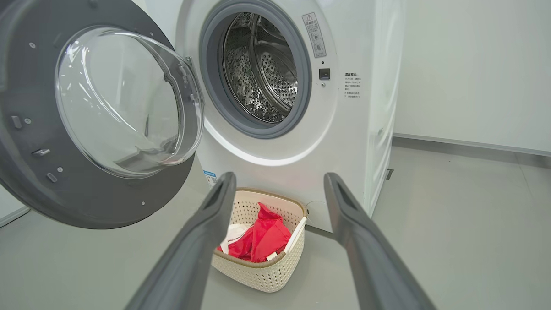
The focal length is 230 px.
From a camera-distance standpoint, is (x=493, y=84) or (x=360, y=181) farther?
(x=493, y=84)

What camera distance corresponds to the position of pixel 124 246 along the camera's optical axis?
2.419 feet

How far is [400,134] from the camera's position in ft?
3.266

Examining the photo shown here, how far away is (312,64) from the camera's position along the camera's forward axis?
1.520ft

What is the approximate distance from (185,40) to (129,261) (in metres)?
0.675

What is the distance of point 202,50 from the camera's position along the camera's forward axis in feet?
1.857

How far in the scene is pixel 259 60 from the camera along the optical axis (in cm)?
56.6

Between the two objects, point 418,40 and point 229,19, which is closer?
point 229,19

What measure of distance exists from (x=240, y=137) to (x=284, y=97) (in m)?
0.171

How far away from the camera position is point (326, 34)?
16.35 inches

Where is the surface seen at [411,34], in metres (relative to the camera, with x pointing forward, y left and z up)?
(0.797, -0.458, 0.406)

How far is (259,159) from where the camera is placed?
63.8cm

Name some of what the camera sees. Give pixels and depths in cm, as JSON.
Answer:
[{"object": "plain pale wall", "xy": [482, 62], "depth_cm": 73.2}, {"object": "grey skirting strip", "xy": [472, 144], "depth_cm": 89.7}]

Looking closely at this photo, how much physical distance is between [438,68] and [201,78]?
78.5cm

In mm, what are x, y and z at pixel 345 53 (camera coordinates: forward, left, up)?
(412, -120, 175)

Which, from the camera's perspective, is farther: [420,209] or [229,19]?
[420,209]

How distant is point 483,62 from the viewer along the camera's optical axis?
2.387 feet

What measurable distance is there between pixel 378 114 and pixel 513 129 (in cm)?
64.6
